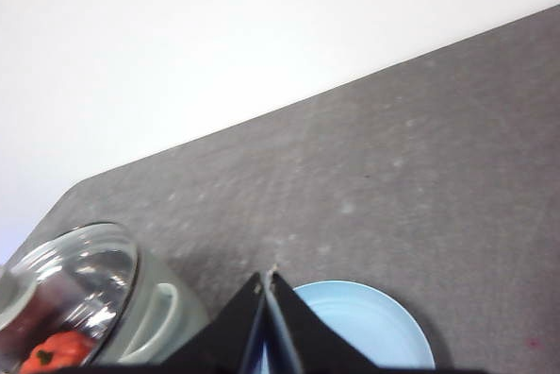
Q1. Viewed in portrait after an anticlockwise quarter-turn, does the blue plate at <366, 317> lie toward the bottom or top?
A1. top

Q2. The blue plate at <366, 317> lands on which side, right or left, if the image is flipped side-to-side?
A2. left

